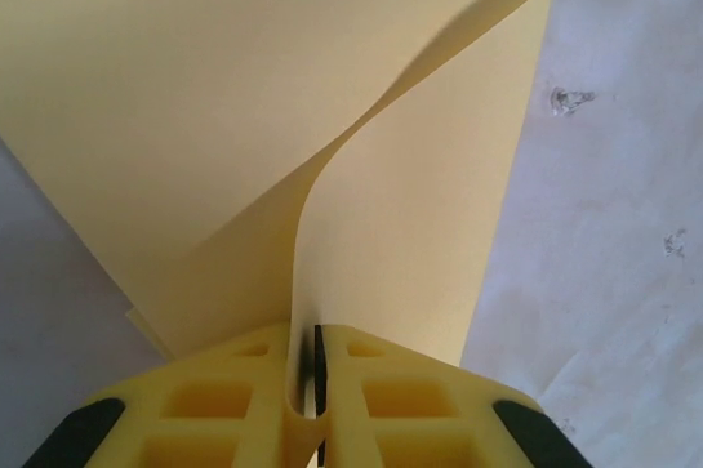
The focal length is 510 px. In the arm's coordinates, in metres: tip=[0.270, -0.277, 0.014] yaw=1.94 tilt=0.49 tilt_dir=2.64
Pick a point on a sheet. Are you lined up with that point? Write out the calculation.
Sheet: pixel (223, 43)
Where the gripper would land: (309, 348)
Offset right in the image ≈ -0.014 m
Offset up in the image ≈ 0.055 m
Image right, in the arm's axes = (cos(yaw), sin(yaw)) = (cos(1.94), sin(1.94)) = (-0.361, 0.933)
Image up, in the arm's axes = (-sin(yaw), cos(yaw)) = (-0.933, -0.361)
Move = offset right · image right + offset up · image up = -0.014 · (-0.361, 0.933) + 0.055 · (-0.933, -0.361) = (-0.046, -0.033) m
New position = tip + move = (0.270, -0.277) + (-0.046, -0.033) = (0.224, -0.310) m
Distance to move = √((-0.046)² + (-0.033)²) = 0.057 m
Lined up (within 0.02 m)? 0.057 ≥ 0.02, so no
